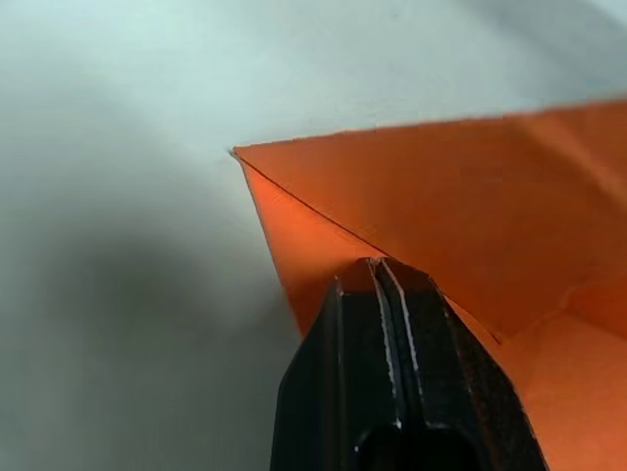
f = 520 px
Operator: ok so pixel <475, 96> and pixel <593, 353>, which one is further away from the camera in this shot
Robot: Pixel <475, 96>.
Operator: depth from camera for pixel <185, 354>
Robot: 95 millimetres.
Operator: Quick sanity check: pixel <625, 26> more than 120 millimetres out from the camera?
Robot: Yep.
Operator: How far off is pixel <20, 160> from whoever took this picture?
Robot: 107 millimetres.
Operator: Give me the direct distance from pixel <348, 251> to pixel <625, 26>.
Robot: 131 millimetres.
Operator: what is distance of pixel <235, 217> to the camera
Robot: 110 millimetres.
